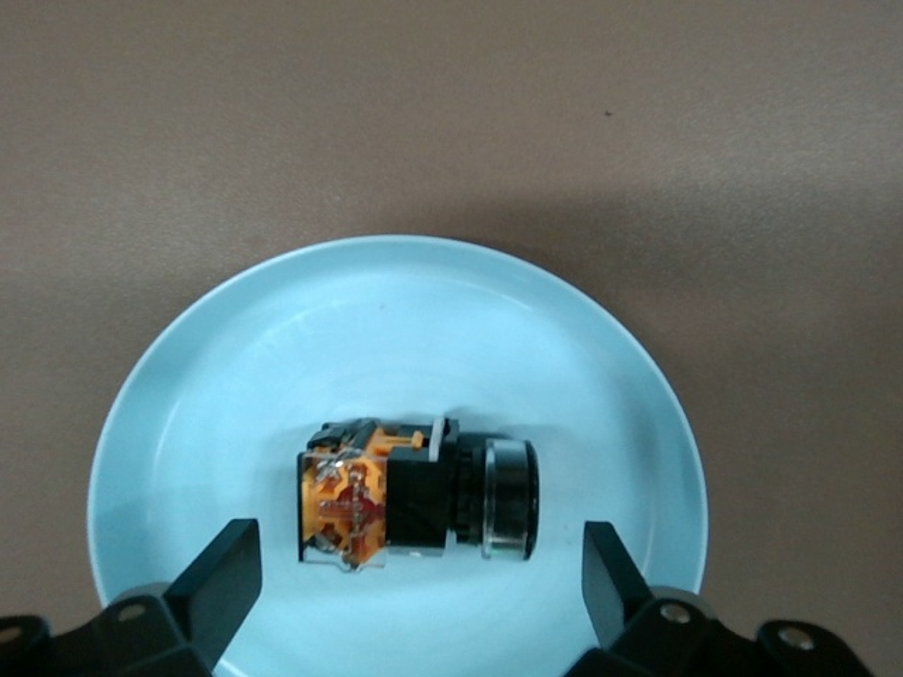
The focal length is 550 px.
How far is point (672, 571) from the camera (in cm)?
17.2
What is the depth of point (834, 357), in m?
0.18
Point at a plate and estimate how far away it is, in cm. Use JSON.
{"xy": [415, 330], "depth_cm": 16.5}
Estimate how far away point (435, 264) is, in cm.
15.5
